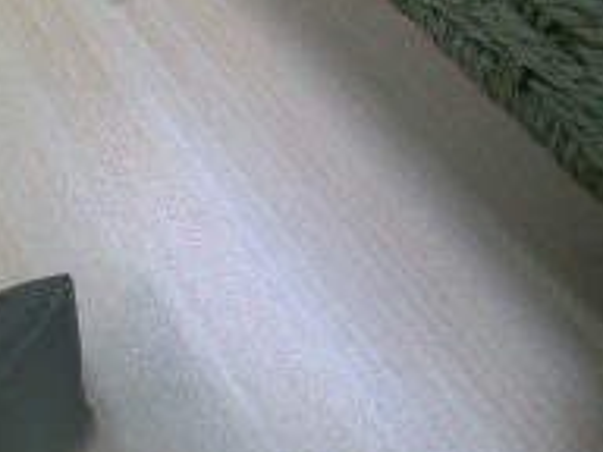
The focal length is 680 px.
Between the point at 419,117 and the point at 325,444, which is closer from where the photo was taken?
the point at 325,444

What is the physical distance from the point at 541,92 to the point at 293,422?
0.226 feet

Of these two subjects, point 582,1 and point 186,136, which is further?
point 186,136

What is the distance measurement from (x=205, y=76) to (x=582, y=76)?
69mm

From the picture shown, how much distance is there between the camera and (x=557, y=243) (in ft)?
0.378

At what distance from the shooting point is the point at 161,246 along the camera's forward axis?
0.115 m

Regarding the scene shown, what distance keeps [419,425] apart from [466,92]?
66 millimetres

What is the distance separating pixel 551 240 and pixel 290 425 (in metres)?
0.054

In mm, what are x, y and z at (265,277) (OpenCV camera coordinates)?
(-6, 9, 112)

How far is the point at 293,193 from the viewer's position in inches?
4.77

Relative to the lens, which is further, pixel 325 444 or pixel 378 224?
pixel 378 224

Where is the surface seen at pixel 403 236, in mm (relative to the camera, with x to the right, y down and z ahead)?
(17, 2, 116)

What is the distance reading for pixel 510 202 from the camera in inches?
4.72

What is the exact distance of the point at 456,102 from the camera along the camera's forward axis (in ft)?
0.435

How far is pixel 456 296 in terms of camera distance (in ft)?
0.360

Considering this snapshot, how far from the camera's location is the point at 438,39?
0.446 feet

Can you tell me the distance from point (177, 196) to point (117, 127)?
0.81 inches

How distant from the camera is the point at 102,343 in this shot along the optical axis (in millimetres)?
105

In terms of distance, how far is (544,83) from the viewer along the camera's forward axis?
116 millimetres

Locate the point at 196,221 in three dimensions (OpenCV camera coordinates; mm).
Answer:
(-18, -1, 118)

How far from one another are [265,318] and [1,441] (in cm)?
4.9
